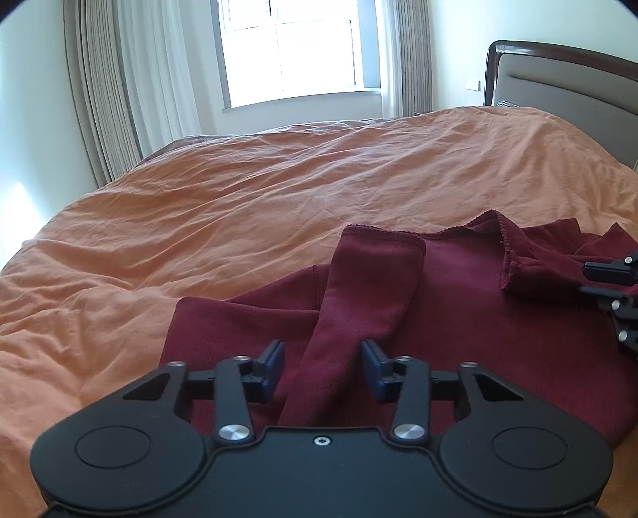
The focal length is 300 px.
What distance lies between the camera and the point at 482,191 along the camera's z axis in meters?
0.413

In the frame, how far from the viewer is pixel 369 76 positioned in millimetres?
2677

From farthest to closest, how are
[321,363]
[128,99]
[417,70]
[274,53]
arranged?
[274,53]
[417,70]
[128,99]
[321,363]

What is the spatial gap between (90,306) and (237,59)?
3.187 m

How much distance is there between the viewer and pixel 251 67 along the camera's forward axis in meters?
2.497

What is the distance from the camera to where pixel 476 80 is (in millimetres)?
1660

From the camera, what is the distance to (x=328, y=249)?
299mm

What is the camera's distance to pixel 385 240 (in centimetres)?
22.9

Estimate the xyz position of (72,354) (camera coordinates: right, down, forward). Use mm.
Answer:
(-245, 78, 208)

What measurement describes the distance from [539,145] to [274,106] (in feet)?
7.621

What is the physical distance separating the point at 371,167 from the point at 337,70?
3075 millimetres

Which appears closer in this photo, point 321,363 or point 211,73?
point 321,363

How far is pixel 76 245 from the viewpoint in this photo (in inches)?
13.52

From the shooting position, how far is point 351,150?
22.22 inches

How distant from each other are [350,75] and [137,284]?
11.156 ft

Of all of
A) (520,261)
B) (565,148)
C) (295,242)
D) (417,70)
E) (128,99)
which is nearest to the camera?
(520,261)

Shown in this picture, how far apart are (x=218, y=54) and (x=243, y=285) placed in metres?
2.588

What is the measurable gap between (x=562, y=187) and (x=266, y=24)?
327.9 cm

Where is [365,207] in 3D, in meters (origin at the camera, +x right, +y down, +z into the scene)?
(0.053, -0.086, 0.372)

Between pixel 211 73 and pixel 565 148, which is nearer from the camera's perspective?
pixel 565 148

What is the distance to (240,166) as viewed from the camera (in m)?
0.516

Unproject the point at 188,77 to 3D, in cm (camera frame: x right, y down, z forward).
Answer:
(-111.6, -164.2, 188.8)

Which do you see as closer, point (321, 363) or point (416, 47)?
point (321, 363)
